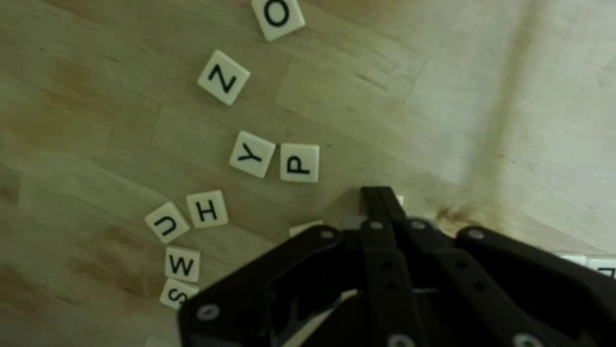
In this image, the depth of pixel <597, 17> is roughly 14.4 centimeters.
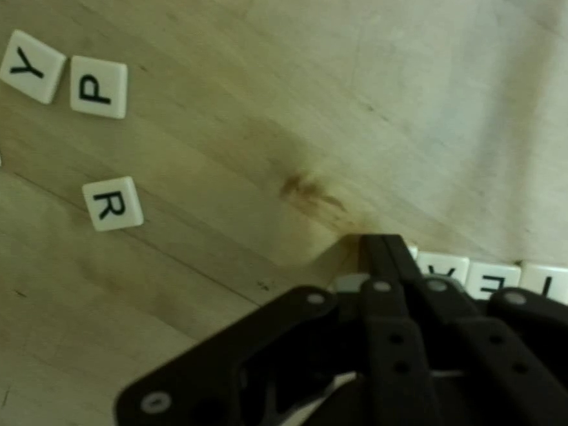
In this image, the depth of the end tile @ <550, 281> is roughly 16.9 centimeters.
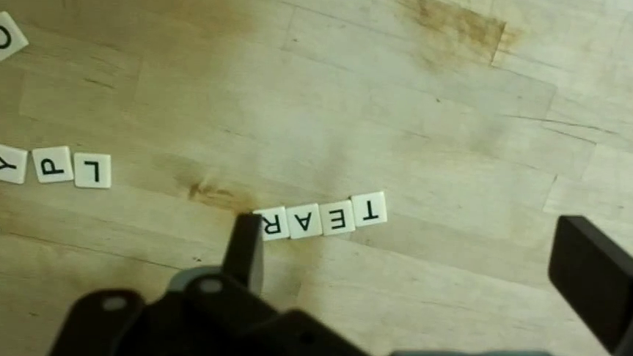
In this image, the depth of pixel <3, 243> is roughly 29.8 centimeters.
